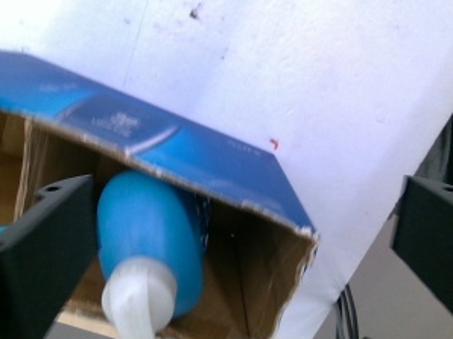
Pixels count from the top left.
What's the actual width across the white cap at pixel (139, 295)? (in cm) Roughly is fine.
3 cm
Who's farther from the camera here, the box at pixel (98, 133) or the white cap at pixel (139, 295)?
The box
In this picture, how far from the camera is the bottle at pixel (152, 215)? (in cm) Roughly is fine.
16 cm
